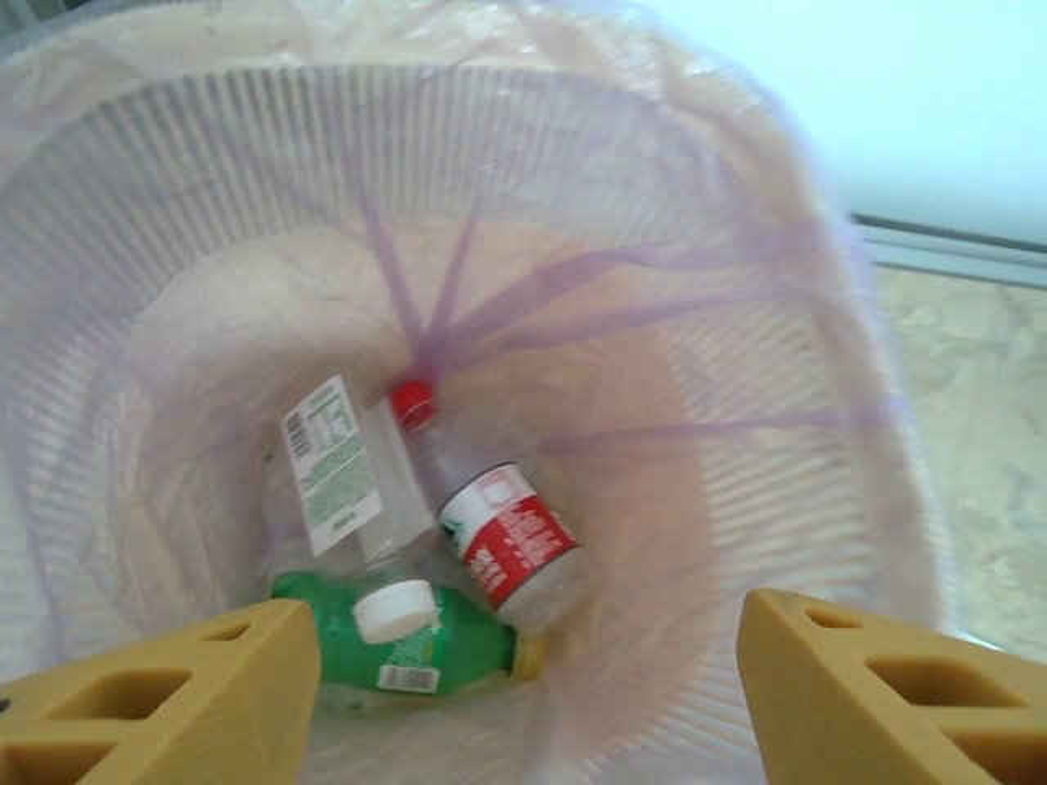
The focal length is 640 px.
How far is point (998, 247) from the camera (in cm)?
63.5
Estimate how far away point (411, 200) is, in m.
0.263
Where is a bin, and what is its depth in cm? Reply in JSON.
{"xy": [166, 215], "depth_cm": 22.4}
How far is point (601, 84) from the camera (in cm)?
20.6
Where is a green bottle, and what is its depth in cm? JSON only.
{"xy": [417, 643], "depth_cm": 35.0}
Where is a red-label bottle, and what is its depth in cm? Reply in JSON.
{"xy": [504, 537], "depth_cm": 36.3}
